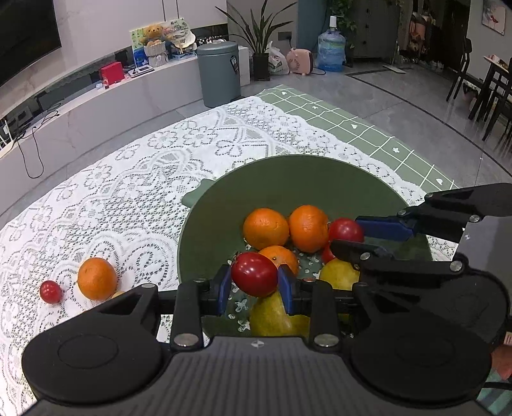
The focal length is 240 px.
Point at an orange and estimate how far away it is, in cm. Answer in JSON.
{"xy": [265, 228], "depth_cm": 22.1}
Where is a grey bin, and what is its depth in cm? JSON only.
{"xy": [219, 64], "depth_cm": 115.8}
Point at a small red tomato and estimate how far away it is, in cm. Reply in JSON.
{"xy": [342, 228], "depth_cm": 18.4}
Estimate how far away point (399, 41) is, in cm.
263.5
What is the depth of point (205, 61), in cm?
115.4
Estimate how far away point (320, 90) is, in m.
1.57
